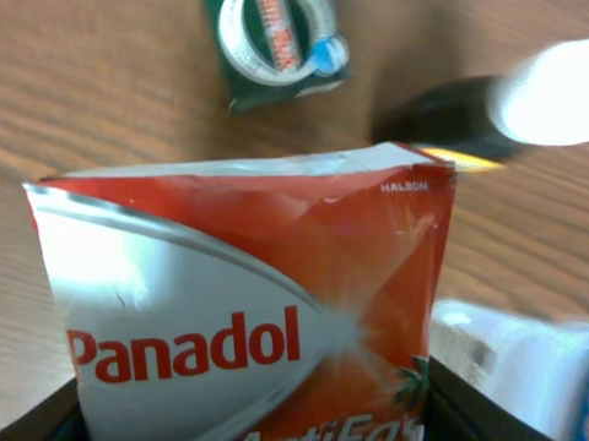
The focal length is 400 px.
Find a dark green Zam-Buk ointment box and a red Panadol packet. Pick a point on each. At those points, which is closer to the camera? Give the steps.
Dark green Zam-Buk ointment box: at (281, 43), depth ≈ 19.6 cm
Red Panadol packet: at (243, 270), depth ≈ 6.1 cm
Depths: 6.1 < 19.6
Closer to the camera: red Panadol packet
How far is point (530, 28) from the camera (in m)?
0.241
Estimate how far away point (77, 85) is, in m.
0.211
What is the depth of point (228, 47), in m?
0.193
